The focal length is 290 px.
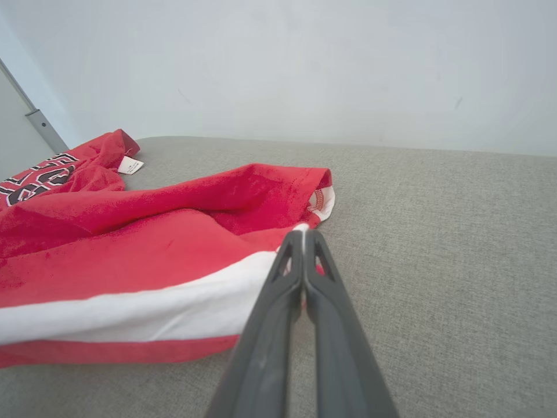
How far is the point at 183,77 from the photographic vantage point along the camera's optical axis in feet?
2.009

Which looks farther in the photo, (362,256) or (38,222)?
(38,222)

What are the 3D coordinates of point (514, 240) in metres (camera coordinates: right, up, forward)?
(0.157, -0.021, 0.171)

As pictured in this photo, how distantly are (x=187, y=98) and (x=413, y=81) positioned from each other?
47.4 centimetres

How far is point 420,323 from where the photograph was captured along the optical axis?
0.488 ft

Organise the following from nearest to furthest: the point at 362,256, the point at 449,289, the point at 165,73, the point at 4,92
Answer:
1. the point at 449,289
2. the point at 362,256
3. the point at 165,73
4. the point at 4,92

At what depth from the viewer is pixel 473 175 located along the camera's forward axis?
238mm

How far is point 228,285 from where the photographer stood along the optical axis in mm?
135

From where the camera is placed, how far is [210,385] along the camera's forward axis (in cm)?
16.0

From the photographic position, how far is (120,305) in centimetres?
14.0

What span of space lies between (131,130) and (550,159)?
2.981ft

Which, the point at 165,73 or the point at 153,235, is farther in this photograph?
the point at 165,73

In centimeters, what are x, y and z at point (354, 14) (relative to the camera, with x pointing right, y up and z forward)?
(10.4, 26.6, 37.4)

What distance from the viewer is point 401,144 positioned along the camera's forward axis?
45.1 centimetres

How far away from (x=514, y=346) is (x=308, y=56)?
1.476ft

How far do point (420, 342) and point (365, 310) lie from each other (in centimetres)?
3.4

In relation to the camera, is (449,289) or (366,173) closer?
(449,289)

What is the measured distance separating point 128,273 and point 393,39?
40.9cm

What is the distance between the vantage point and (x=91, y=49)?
704 mm

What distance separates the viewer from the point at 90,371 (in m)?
0.190

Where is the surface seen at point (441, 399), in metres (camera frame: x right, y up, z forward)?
(0.075, -0.089, 0.121)

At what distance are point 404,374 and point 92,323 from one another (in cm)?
15.1

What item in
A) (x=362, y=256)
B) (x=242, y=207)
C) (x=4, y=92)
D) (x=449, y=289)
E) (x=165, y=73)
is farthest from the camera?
(x=4, y=92)
